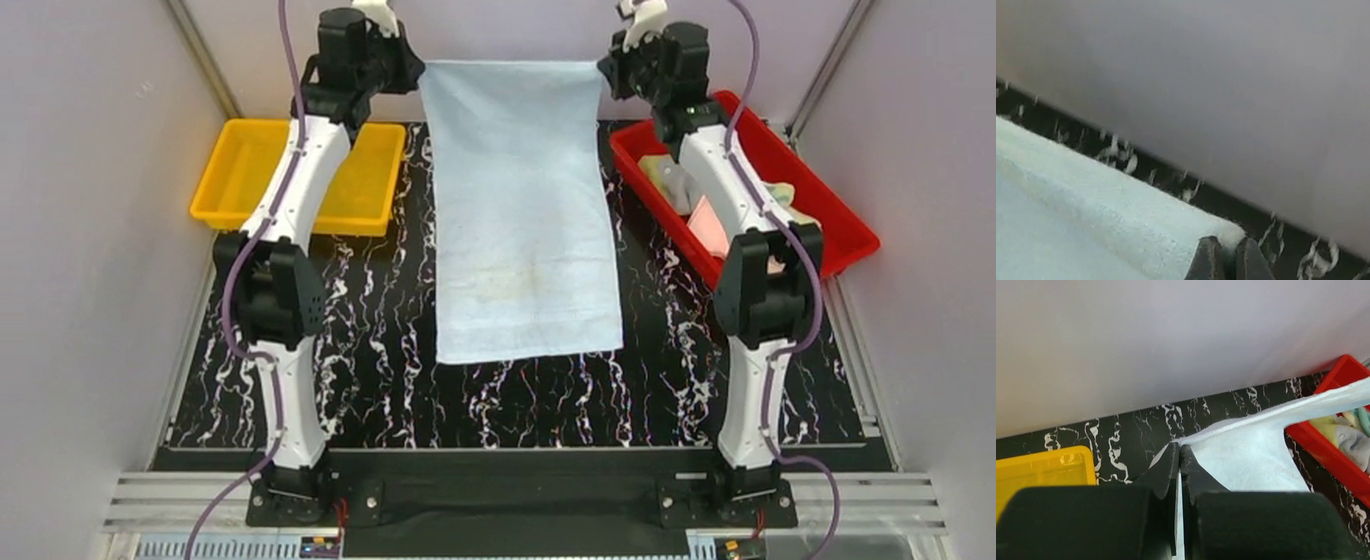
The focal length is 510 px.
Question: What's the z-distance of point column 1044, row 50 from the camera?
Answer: 46.8 centimetres.

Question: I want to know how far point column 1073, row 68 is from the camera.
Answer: 46.5 centimetres.

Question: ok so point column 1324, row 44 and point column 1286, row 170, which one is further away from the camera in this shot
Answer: Point column 1286, row 170.

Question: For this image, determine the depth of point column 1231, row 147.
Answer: 41.8 centimetres.

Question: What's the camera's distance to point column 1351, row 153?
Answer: 34.3 centimetres.

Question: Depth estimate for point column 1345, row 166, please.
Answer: 35.6 centimetres.

